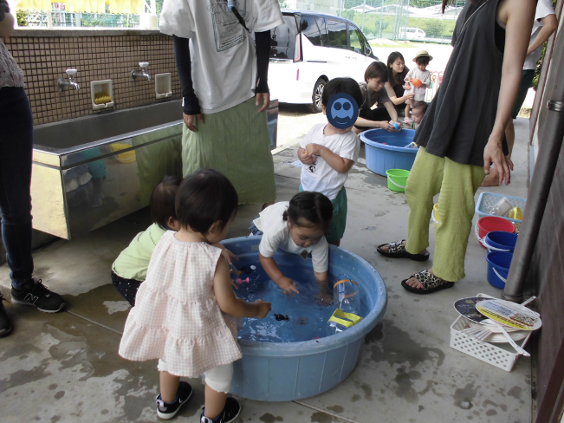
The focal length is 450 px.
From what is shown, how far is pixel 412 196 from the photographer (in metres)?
2.39

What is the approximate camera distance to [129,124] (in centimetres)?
361

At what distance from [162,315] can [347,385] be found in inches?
31.9

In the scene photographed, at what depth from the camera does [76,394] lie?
1.72 m

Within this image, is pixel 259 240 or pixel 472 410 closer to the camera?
pixel 472 410

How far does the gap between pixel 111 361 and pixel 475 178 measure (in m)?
1.81

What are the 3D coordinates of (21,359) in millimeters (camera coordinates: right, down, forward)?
(-1081, 612, 1880)

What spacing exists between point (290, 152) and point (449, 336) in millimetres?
3375

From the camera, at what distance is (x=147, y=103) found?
3.81m

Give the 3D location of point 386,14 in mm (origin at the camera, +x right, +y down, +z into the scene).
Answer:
(4388, -8254, 19037)

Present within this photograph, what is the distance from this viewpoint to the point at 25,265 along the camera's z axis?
2.15 metres

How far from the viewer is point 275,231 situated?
2072 mm

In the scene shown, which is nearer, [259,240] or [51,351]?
[51,351]

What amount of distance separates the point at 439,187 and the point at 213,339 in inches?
56.4

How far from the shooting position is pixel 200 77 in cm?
251

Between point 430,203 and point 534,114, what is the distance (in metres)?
4.78

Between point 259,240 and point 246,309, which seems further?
point 259,240

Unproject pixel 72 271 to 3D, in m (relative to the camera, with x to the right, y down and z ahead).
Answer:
(-1.18, 0.34, 2.56)

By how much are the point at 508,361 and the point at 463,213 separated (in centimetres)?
68

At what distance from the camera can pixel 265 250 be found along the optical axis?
2.10 meters

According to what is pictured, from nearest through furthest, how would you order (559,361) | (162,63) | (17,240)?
(559,361)
(17,240)
(162,63)

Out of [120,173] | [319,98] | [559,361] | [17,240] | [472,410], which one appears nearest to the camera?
[559,361]

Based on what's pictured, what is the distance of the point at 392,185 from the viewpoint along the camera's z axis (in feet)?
13.3
